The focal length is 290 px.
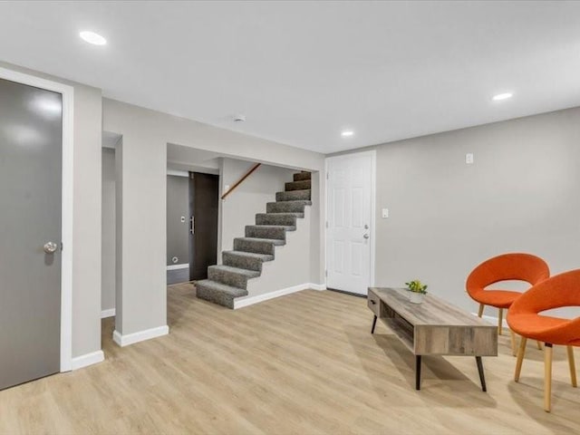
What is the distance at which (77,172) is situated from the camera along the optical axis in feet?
7.55

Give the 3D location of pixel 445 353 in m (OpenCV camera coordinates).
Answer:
(1.05, 0.92, 1.95)

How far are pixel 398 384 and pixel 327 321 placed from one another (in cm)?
133

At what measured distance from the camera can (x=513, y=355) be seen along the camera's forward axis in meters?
2.54

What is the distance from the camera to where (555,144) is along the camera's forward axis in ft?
9.53

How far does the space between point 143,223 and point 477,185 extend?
3.68m

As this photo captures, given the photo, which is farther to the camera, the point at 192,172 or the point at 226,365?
the point at 192,172

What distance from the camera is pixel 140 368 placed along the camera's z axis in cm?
230

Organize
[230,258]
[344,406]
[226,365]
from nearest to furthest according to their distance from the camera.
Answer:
[344,406] → [226,365] → [230,258]

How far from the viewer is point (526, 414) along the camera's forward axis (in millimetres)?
1772

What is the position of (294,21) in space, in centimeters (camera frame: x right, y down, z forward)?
(2, -108, 158)

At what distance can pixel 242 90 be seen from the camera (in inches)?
96.9

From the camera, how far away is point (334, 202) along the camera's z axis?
15.6ft

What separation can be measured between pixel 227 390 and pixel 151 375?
2.09 ft

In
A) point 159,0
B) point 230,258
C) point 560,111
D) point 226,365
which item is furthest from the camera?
point 230,258

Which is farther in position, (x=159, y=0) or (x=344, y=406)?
(x=344, y=406)

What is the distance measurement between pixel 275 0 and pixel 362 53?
2.33 feet

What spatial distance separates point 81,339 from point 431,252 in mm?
3813

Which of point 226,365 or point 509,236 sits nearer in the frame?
point 226,365

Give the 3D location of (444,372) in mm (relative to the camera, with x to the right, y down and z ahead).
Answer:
(1206, 1213, 2250)

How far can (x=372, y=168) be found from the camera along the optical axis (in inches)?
171

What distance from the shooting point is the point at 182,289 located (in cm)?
478

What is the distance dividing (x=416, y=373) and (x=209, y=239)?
432 centimetres
